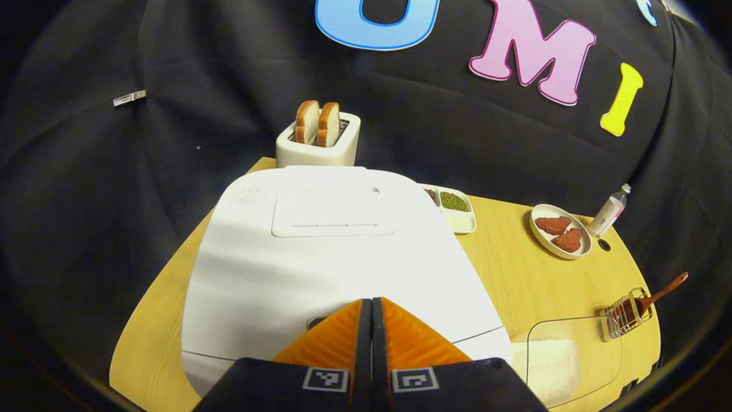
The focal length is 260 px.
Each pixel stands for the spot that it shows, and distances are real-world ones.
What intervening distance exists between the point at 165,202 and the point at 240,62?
550mm

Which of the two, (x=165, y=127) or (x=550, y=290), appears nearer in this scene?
(x=550, y=290)

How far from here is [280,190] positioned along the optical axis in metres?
0.257

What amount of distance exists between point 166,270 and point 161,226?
49.5cm

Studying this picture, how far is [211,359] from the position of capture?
111mm

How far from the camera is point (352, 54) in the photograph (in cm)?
47.4

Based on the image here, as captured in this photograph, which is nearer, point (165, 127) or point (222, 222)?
point (222, 222)

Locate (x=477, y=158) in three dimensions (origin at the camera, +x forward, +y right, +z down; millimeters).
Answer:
(623, 297, -139)

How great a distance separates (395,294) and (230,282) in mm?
122

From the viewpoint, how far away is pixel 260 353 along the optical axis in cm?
12.5

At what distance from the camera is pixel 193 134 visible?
58.7 centimetres

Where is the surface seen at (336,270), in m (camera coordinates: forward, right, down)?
(0.187, -0.023, 0.056)

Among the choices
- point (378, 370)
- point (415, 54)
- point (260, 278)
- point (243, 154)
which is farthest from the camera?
point (243, 154)

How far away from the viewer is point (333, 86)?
0.529 meters

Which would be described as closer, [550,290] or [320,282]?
[320,282]

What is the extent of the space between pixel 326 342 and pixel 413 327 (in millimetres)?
44

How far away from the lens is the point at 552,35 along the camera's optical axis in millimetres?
356

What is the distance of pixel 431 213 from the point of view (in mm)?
248

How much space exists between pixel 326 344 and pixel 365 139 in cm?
57.7

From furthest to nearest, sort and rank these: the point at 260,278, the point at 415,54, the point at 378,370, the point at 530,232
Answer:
the point at 530,232 → the point at 415,54 → the point at 260,278 → the point at 378,370

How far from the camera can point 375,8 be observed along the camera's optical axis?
0.394 m

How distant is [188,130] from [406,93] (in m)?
0.610

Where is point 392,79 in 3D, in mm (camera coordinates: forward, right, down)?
(510, 60, -323)
